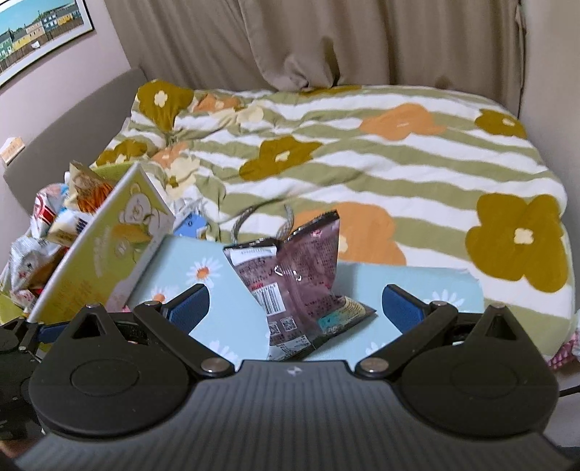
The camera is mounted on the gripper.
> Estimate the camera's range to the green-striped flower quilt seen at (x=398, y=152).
68.0 cm
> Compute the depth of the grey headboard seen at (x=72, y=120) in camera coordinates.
96.5 cm
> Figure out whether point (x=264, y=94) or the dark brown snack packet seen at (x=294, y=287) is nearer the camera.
The dark brown snack packet seen at (x=294, y=287)
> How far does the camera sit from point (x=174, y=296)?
31.4 cm
